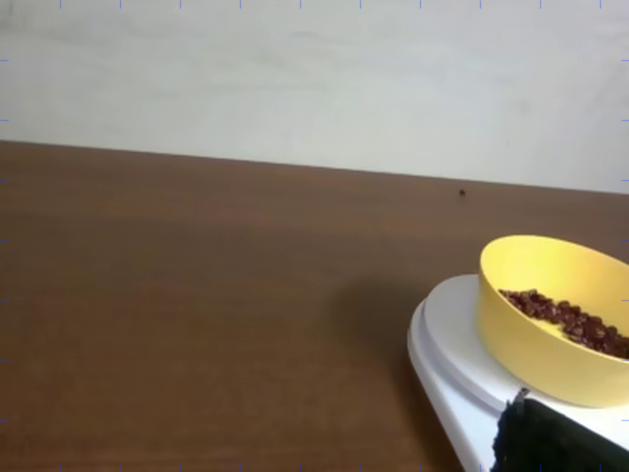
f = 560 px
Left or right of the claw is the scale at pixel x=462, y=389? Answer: The scale at pixel x=462, y=389? right.
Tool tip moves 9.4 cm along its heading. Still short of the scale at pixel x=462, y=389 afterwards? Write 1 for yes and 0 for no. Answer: 1
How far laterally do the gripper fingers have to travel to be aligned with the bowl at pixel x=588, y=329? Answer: My estimate is 21.6 cm right.
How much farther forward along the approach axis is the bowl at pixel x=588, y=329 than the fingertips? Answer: I'd say 21.5 cm.
